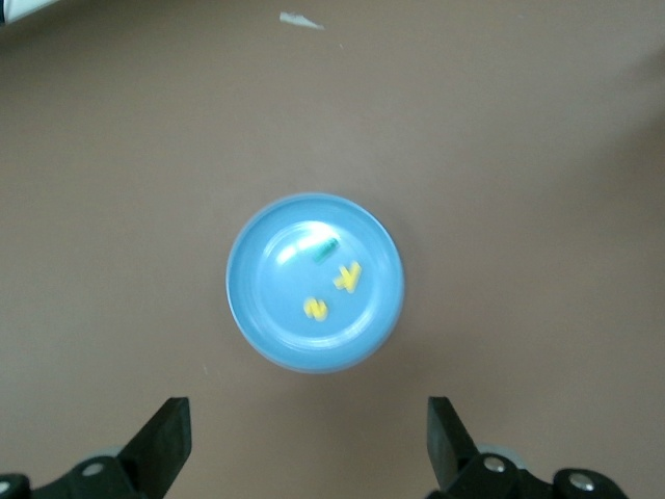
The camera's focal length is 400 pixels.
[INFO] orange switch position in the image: Not visible
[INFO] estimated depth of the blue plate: 46 cm
